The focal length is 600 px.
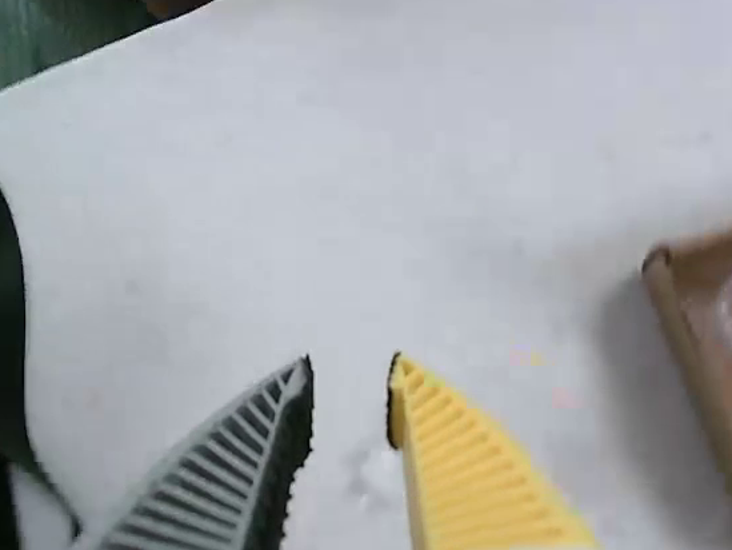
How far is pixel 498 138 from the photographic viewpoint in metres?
0.332

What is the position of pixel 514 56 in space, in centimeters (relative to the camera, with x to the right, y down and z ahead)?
(8.3, -12.2, 34.1)

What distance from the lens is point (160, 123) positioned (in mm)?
379

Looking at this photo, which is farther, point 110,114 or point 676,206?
point 110,114

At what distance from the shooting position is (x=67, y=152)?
39.0cm

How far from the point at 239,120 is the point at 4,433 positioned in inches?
9.06

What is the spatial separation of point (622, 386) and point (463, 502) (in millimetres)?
227

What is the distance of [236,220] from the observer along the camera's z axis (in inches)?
13.93

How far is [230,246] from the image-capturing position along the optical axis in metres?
0.352

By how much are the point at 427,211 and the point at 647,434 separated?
0.155 metres

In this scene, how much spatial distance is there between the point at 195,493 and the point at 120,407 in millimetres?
284

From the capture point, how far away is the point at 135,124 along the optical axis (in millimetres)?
382

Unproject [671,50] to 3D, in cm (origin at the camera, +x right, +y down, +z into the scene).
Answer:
(16.2, -11.9, 32.4)

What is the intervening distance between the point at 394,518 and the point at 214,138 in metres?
0.241

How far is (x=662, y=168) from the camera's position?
0.310 m

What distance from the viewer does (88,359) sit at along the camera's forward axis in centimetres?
35.8

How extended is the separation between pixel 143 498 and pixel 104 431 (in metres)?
0.290

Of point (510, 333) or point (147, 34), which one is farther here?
point (147, 34)

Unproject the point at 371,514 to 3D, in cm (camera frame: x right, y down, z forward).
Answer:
(0.3, 12.2, 30.6)

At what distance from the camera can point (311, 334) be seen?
33.1 cm
